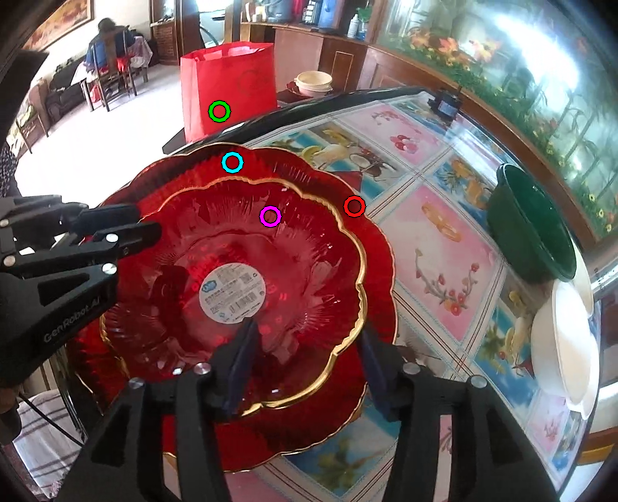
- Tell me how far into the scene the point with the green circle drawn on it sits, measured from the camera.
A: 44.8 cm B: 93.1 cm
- A
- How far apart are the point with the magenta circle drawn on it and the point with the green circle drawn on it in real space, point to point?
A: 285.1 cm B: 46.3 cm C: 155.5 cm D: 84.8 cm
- B
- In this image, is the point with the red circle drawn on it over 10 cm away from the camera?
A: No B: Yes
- B
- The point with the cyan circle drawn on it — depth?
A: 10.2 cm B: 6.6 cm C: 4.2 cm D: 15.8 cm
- D
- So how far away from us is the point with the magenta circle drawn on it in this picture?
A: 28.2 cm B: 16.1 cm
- B
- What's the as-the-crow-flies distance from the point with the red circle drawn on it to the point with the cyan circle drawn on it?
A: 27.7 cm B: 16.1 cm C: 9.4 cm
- C
